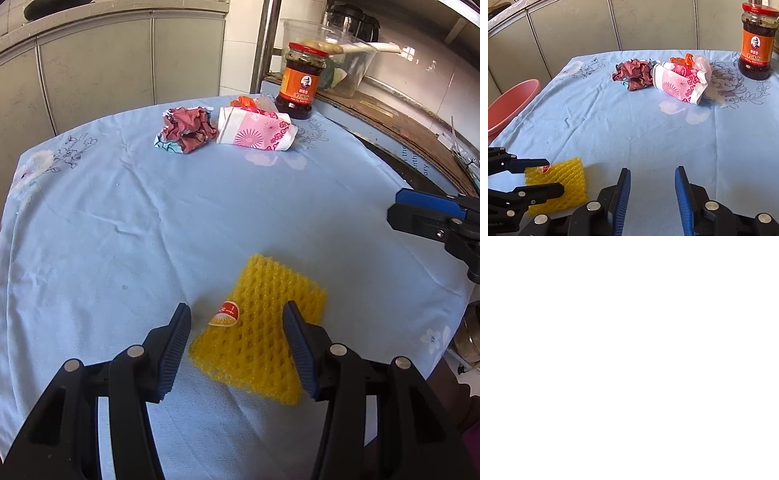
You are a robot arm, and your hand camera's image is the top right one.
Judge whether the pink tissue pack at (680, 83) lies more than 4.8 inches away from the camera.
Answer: yes
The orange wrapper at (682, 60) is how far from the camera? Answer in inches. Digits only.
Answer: 10.9
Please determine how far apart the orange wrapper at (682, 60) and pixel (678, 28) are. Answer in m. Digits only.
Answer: 0.620
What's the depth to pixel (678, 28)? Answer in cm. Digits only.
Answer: 77.7
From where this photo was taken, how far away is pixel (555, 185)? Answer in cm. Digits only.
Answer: 16.1
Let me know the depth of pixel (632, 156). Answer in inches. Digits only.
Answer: 8.0
